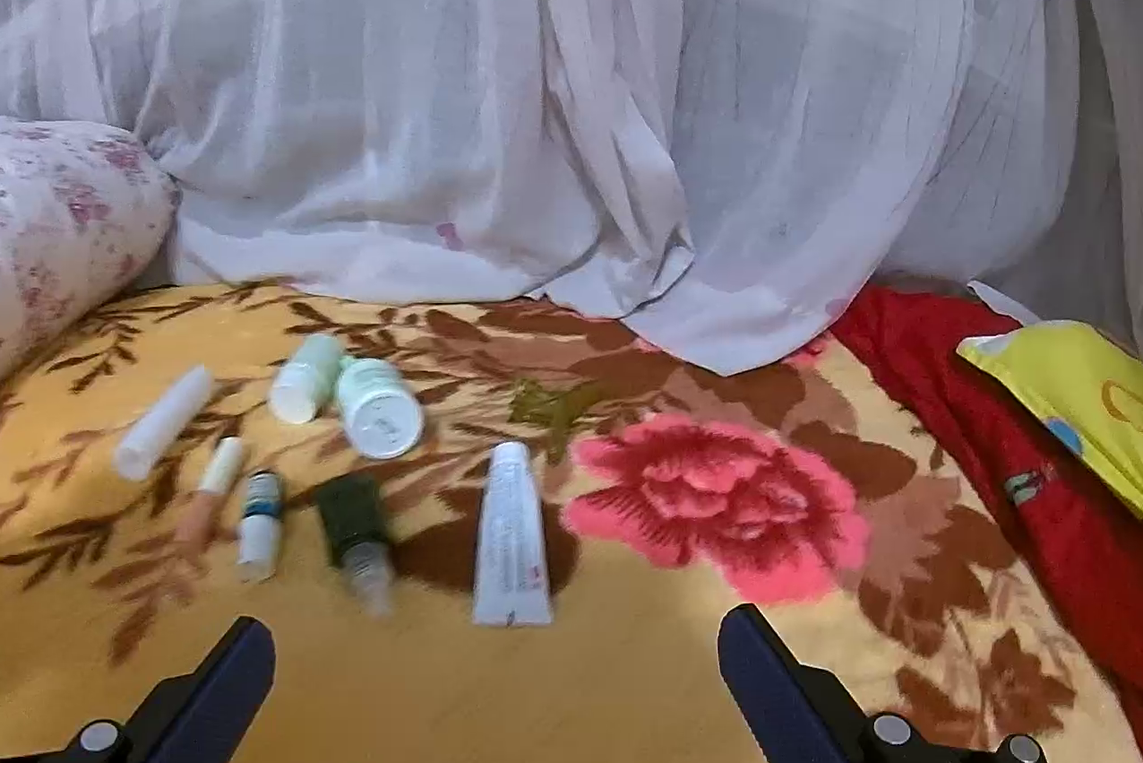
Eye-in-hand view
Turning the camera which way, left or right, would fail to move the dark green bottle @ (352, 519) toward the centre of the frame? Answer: right
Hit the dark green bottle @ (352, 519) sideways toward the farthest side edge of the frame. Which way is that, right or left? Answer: right
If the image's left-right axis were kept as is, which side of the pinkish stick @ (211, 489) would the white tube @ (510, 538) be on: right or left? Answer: right
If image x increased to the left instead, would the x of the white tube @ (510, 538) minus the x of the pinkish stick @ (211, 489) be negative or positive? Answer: negative
